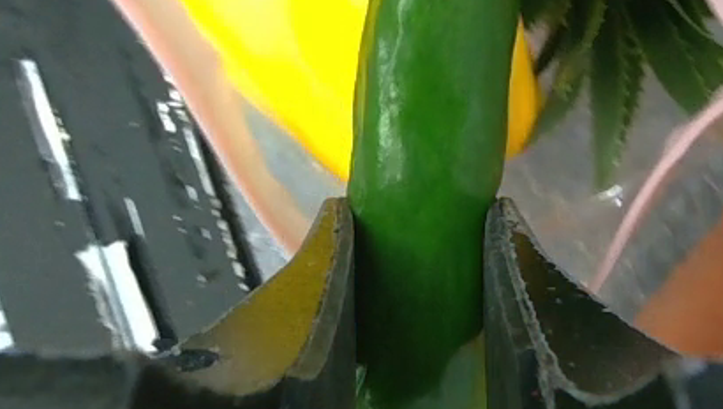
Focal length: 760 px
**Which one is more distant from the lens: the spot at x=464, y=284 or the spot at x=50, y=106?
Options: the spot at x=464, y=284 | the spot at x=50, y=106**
the spot at x=50, y=106

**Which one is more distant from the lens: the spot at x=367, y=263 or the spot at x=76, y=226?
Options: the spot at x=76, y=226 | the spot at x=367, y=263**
the spot at x=76, y=226

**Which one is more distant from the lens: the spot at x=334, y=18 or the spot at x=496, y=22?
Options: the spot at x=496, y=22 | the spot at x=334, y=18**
the spot at x=334, y=18

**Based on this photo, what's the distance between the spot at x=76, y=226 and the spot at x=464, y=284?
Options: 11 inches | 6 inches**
11 inches

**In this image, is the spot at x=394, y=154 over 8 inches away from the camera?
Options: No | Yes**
No

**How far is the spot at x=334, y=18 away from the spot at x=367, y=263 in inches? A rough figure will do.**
2 inches

